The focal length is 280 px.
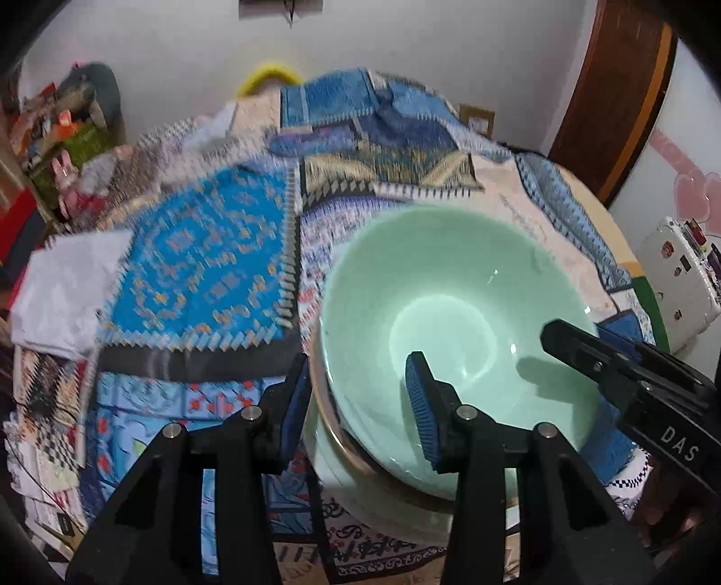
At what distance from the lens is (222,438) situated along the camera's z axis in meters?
0.063

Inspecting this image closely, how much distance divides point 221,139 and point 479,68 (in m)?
1.669

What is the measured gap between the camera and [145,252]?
0.235 m

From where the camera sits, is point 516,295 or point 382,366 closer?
point 382,366

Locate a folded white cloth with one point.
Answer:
[67,288]

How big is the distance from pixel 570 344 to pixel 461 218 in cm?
9.0

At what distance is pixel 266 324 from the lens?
0.208 m

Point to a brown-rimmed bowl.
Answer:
[324,404]

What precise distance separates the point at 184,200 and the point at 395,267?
0.281m

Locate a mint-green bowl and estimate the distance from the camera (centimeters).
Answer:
[451,292], 15.9 centimeters

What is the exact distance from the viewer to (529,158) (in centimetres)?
37.5

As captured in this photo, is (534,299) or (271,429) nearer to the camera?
(271,429)

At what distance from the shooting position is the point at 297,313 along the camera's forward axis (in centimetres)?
21.2

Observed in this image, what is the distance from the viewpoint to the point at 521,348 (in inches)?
5.57

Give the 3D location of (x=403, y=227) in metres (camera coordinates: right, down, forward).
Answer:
(0.021, -0.032, 0.135)

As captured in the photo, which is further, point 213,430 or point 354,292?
point 354,292

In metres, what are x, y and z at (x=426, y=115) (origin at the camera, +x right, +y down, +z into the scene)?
(0.158, -0.425, 0.562)

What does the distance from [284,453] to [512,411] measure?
120mm

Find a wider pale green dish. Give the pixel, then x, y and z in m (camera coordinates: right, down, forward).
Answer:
[383,508], at (0.011, 0.109, 0.107)

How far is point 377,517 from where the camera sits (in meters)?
0.106

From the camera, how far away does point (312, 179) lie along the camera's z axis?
318 mm
